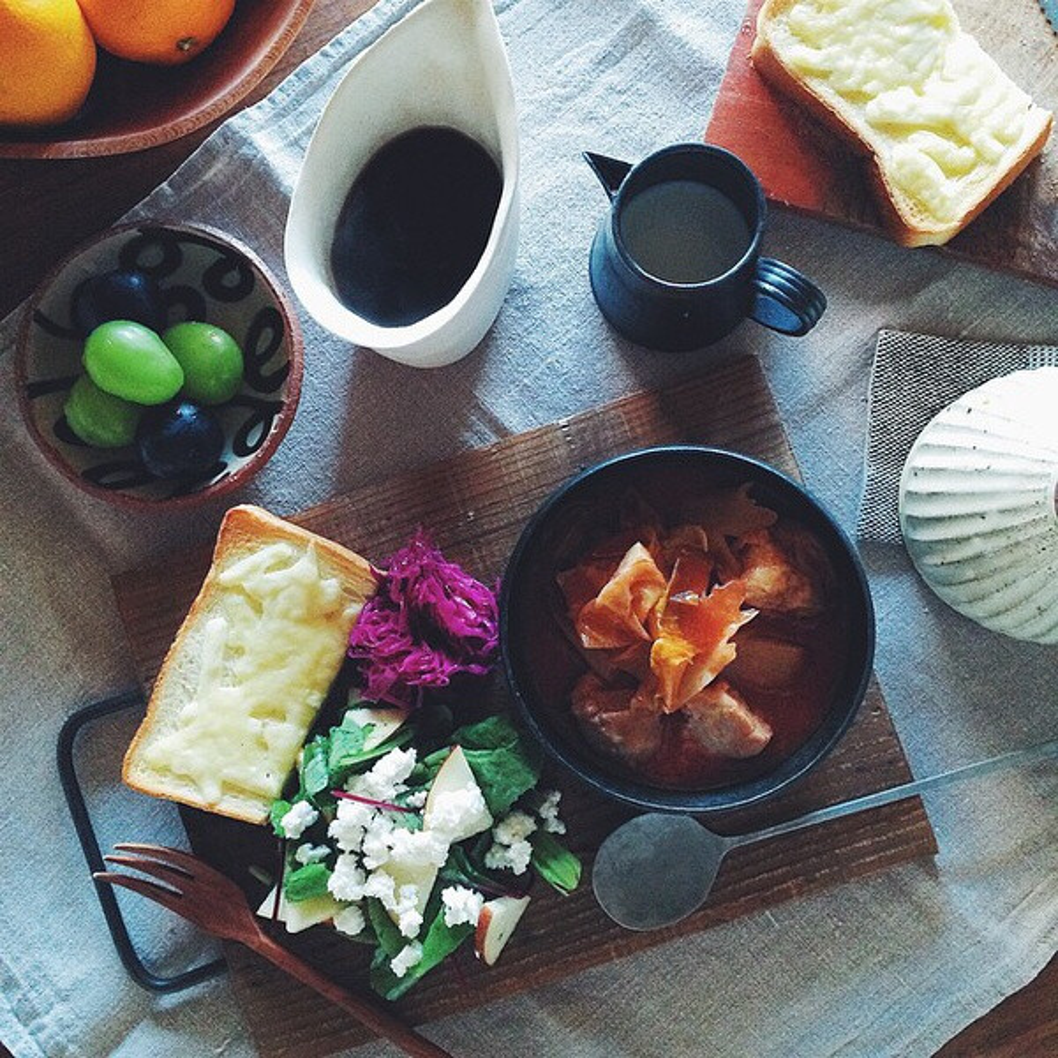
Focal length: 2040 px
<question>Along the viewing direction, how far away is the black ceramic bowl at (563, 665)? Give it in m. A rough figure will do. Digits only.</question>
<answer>0.75</answer>
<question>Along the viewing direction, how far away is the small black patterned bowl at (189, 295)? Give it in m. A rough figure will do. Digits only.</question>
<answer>0.78</answer>
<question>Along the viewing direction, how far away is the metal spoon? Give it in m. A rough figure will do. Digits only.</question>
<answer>0.75</answer>
